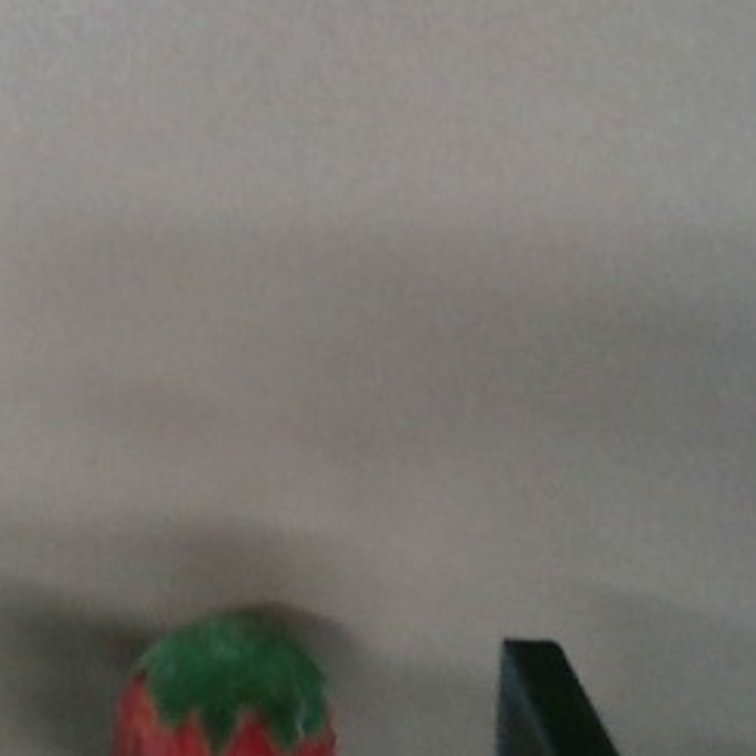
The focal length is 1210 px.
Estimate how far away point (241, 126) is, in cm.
17.7
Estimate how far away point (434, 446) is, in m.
0.182
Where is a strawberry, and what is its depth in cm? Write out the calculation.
Location: (225, 723)
Opposite edges: (116, 738), (334, 738)
Size in pixels = 334 - 116 = 218 px
Physical size ~ 3.1 cm
Distance from the camera = focal length * physical size / size in pixels = 1210 * 3.1 / 218 = 17.2 cm
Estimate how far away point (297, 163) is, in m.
0.178
